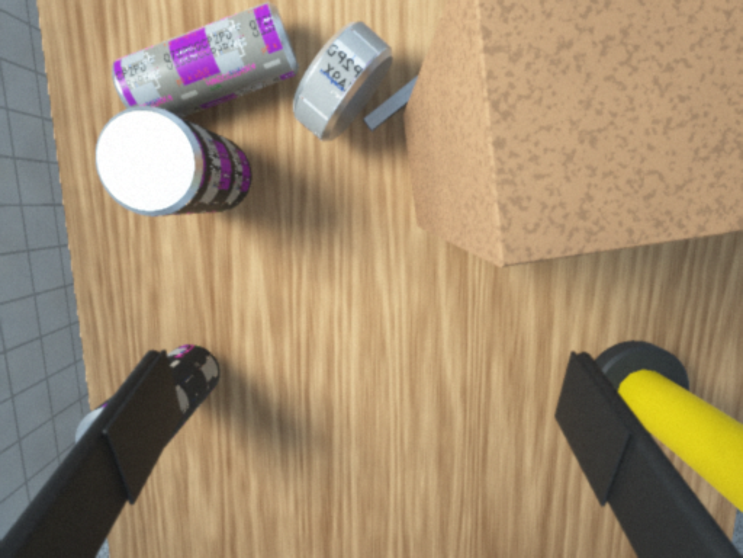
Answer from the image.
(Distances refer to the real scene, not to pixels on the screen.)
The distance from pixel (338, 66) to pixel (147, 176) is 14 centimeters.
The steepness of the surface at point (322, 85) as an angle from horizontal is 21 deg.
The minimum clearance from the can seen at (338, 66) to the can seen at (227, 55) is 2 centimeters.
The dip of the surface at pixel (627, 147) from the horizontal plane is 0 deg.
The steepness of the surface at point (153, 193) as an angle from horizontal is 0 deg.
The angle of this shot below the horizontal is 80 deg.
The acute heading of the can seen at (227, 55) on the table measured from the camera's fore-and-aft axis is 73 deg.
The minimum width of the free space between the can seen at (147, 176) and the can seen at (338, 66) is 6 centimeters.
